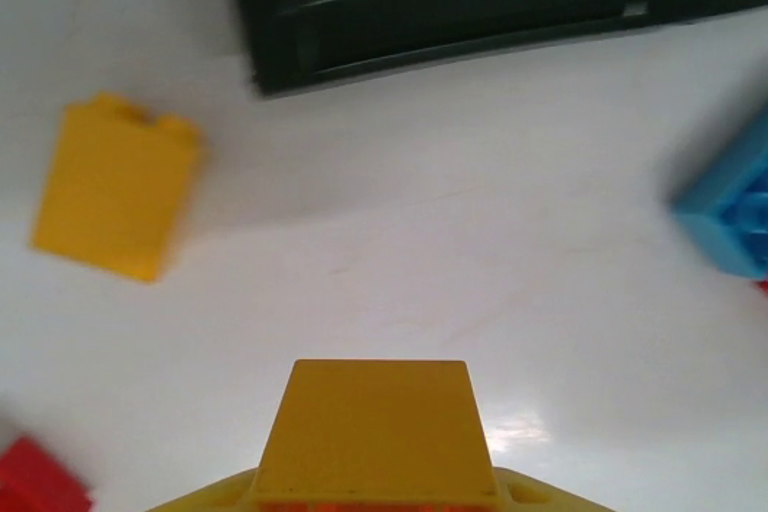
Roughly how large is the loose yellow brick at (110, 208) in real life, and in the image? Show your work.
Physical size ≈ 4.3 cm
Edge pixels: (93, 266), (142, 107)
Size in the image = √((142 - 93)² + (266 - 107)²) = 166 px
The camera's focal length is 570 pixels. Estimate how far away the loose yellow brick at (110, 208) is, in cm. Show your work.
Depth = focal length · physical size / size in the image = 570 · 4.3 / 166 = 14.8 cm
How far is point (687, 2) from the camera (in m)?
0.151
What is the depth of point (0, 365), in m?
0.176
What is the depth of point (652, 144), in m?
0.195
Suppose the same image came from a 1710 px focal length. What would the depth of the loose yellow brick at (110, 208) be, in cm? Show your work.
Depth = focal length · physical size / size in the image = 1710 · 4.3 / 166 = 44.3 cm
